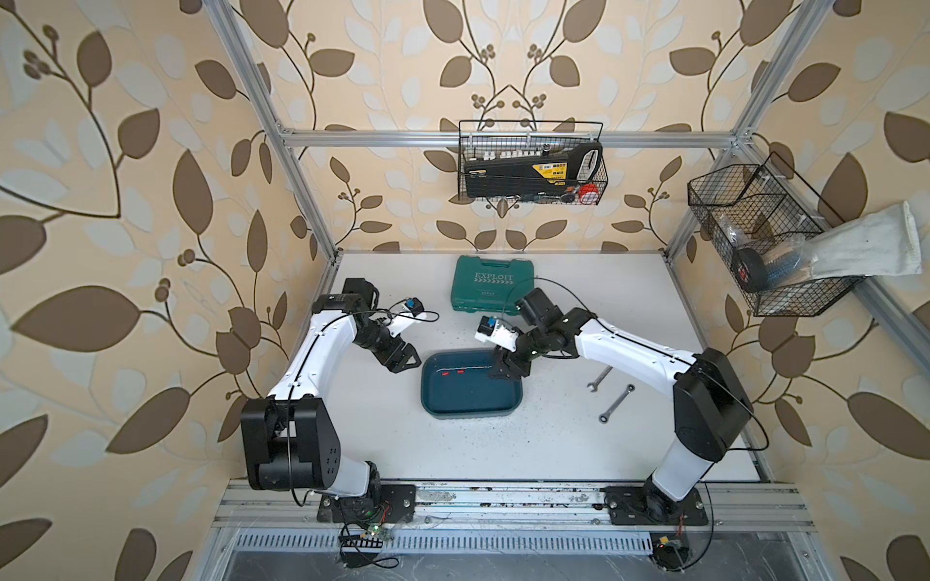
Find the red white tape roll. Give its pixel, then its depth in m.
(589, 192), 0.875 m
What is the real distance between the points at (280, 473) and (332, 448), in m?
0.061
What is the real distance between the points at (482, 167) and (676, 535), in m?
0.884
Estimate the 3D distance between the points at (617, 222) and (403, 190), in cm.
68.4
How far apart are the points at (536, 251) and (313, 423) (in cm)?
96.9
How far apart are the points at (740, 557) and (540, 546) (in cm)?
39.0
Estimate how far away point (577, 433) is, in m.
0.853
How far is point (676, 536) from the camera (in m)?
0.721
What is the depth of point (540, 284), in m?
1.149
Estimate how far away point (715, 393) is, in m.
0.509
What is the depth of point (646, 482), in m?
0.669
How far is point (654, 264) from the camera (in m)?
1.217
